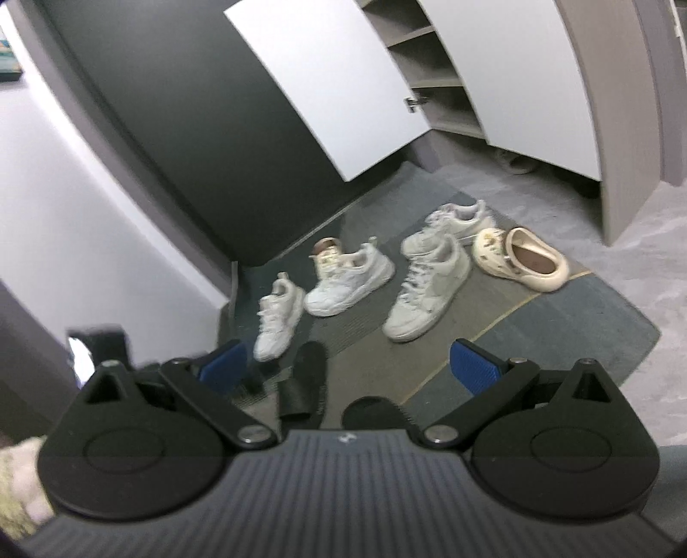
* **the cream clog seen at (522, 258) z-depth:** 638 mm
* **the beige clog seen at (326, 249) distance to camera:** 1079 mm
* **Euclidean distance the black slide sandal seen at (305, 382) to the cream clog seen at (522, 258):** 585 mm
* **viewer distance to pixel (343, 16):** 843 mm
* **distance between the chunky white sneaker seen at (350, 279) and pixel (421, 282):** 243 mm
